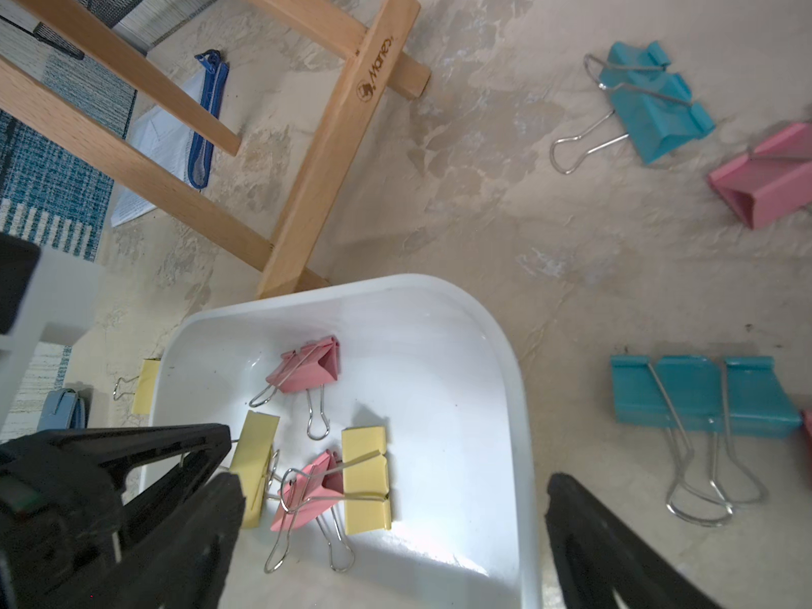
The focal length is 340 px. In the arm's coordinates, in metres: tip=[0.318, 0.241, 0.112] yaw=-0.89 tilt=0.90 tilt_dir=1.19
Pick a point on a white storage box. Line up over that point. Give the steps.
White storage box: at (430, 381)
Where the gripper would land: (494, 459)
Gap right in the image ≈ -0.034 m
Gap up in the image ≈ 0.037 m
Image right, in the arm's axes = (cos(yaw), sin(yaw)) = (cos(-0.89), sin(-0.89)) = (0.629, -0.777)
Image up, in the arm's axes = (-sin(yaw), cos(yaw)) = (0.777, 0.629)
Move = gap right × image right + gap up × image up = -0.034 × (0.629, -0.777) + 0.037 × (0.777, 0.629) = (0.007, 0.050) m
Target = tip + move = (0.318, 0.241) + (0.007, 0.050) = (0.325, 0.291) m
Distance to move = √(0.007² + 0.050²) = 0.050 m
Already lined up (within 0.02 m)? 0.050 ≥ 0.02, so no
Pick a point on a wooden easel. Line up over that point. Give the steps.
Wooden easel: at (379, 66)
Where the gripper would land: (494, 459)
Gap right in the image ≈ -0.034 m
Gap up in the image ≈ 0.200 m
Image right, in the arm's axes = (cos(yaw), sin(yaw)) = (cos(-0.89), sin(-0.89)) = (0.629, -0.777)
Image up, in the arm's axes = (-sin(yaw), cos(yaw)) = (0.777, 0.629)
Move = gap right × image right + gap up × image up = -0.034 × (0.629, -0.777) + 0.200 × (0.777, 0.629) = (0.134, 0.152) m
Target = tip + move = (0.318, 0.241) + (0.134, 0.152) = (0.452, 0.393) m
Distance to move = √(0.134² + 0.152²) = 0.203 m
Already lined up (within 0.02 m)? 0.203 ≥ 0.02, so no
